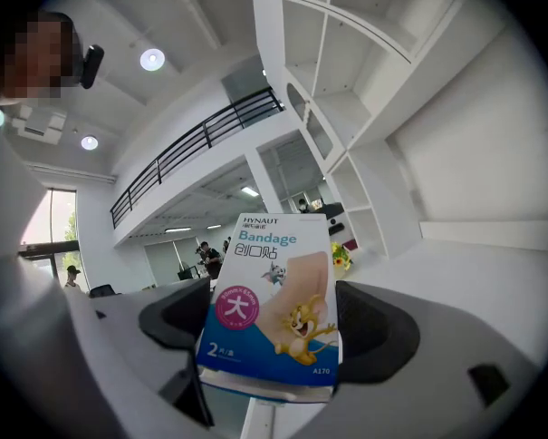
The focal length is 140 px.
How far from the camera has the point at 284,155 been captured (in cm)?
278.7

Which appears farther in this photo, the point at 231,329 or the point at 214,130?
the point at 214,130

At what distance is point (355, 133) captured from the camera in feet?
1.624

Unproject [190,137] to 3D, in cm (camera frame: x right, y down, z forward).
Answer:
(-176.7, -173.3, 236.9)

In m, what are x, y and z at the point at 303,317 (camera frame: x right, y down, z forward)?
(0.018, 0.060, 0.072)

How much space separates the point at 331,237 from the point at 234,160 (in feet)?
6.209

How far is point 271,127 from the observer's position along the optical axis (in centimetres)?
192.9

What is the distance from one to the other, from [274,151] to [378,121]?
7.543 feet

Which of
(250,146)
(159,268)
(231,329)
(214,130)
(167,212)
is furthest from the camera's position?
(159,268)

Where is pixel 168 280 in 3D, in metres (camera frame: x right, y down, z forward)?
(-4.258, 2.507, 4.499)

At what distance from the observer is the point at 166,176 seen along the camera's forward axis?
2.534 m

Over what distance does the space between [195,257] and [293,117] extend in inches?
239.59

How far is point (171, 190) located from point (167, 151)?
1.096m

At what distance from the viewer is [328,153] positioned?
674 millimetres

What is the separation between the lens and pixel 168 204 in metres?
2.442

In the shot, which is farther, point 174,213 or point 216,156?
point 174,213

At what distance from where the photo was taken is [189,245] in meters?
5.355

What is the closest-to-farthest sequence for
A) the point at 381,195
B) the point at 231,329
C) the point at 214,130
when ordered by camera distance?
the point at 231,329
the point at 381,195
the point at 214,130

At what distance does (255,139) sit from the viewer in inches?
78.15

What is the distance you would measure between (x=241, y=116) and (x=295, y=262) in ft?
9.736

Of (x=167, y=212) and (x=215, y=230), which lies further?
(x=215, y=230)

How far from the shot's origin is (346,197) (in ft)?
2.448

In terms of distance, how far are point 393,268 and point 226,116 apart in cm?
319.4
